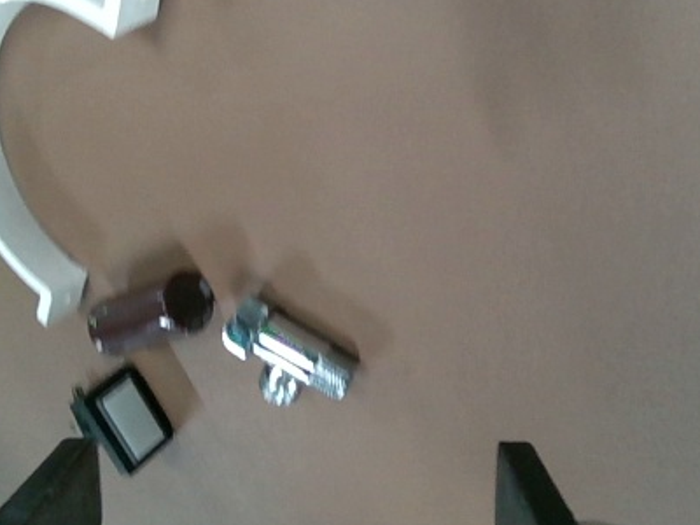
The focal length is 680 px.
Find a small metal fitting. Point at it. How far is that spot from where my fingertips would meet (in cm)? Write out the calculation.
Where the fingertips would meet: pixel (297, 479), depth ≈ 16.4 cm
Small metal fitting: pixel (301, 359), depth ≈ 29.1 cm
Forward = object depth - fingertip depth = 29.1 - 16.4 = 12.7 cm
Right of the fingertips ≈ -0.6 cm
Down from the fingertips ≈ -0.4 cm
Distance = sqrt(forward^2 + right^2 + down^2) = sqrt(12.7^2 + (-0.6)^2 + (-0.4)^2) = 12.7 cm
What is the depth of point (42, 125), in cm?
33.0
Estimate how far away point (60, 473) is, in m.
0.132
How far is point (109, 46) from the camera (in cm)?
29.1
